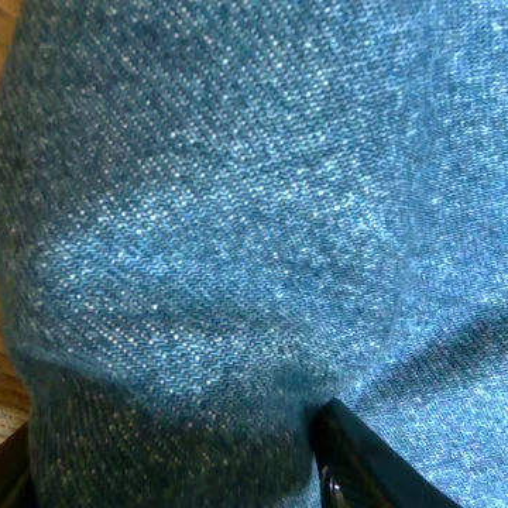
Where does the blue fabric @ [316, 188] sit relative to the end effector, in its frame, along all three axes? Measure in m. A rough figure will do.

Right by 0.02 m, up by 0.05 m, back by 0.01 m

